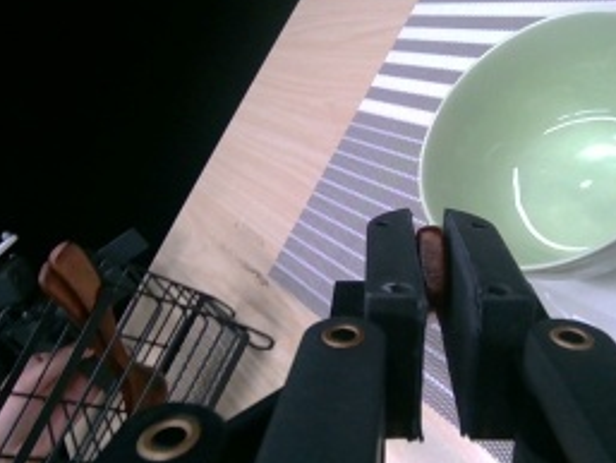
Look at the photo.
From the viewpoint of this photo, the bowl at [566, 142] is 255 millimetres away.
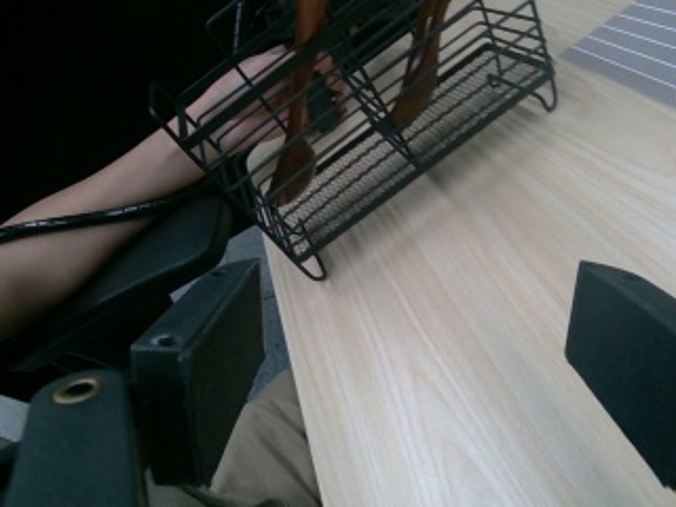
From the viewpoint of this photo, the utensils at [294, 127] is 275 millimetres away.
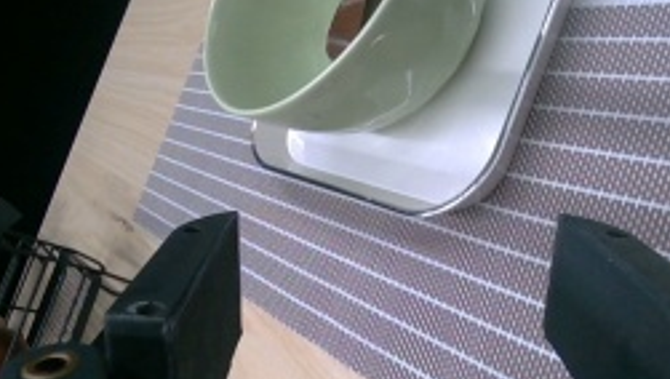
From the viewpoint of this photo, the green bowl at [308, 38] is 273 millimetres away.
